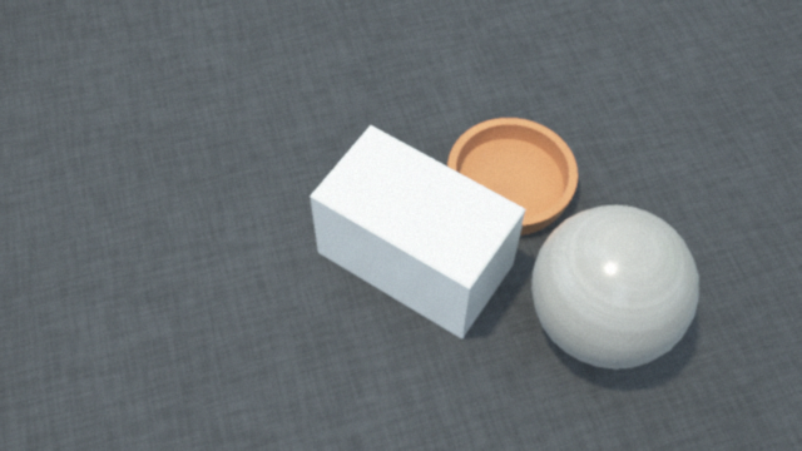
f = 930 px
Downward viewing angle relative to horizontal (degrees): 59 deg
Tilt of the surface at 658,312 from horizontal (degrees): 49 deg
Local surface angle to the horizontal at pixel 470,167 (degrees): 0 deg
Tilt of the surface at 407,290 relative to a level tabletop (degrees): 90 deg
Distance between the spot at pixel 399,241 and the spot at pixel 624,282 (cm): 9.0 centimetres
